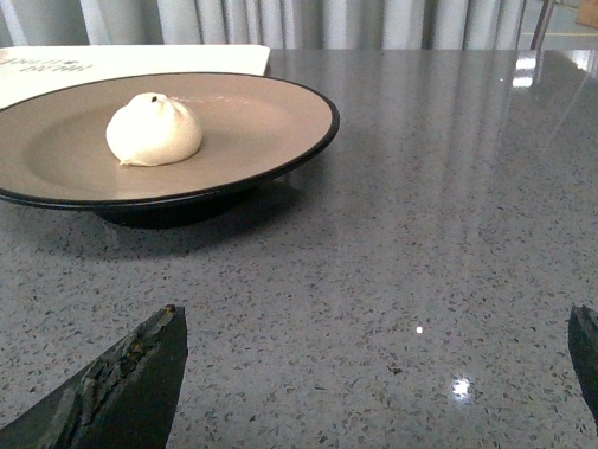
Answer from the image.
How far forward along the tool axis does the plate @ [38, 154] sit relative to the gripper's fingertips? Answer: 198 mm.
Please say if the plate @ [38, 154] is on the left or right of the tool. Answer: From what I can see, left.
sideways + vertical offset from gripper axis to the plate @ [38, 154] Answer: You'd move 191 mm left and 45 mm down.
